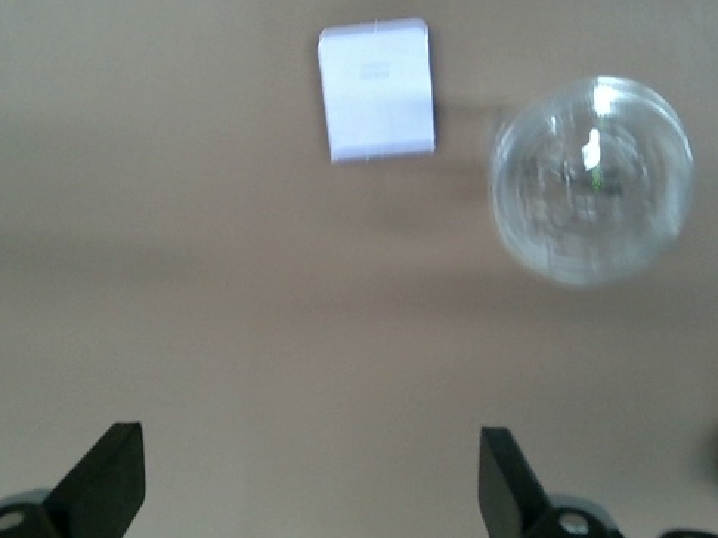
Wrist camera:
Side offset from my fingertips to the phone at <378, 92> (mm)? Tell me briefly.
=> Around 30 mm right.
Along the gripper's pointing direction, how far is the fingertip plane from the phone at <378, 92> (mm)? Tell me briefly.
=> Looks like 252 mm.
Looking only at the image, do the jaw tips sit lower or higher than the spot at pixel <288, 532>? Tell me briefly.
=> In the image, the jaw tips appear higher than the spot at pixel <288, 532>.
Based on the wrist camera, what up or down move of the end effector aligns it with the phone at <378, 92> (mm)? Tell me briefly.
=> 130 mm up relative to the gripper axis.
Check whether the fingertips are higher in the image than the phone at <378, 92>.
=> No.
